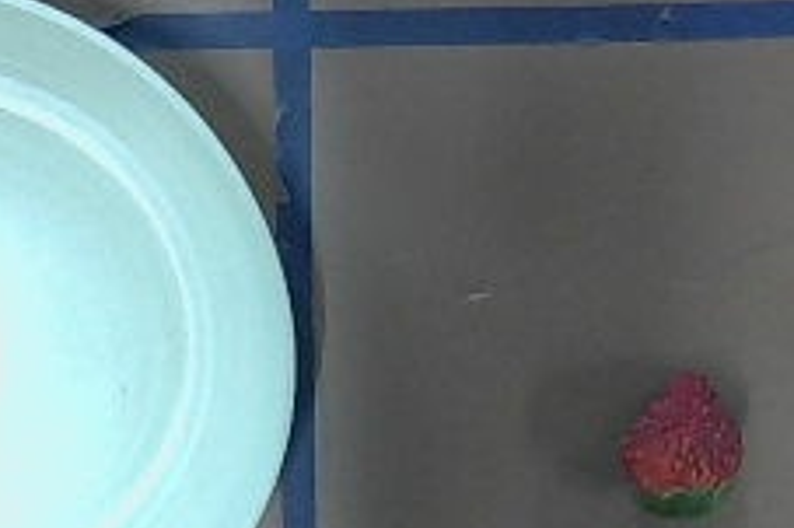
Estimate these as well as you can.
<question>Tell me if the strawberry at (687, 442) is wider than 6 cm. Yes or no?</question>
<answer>No.</answer>
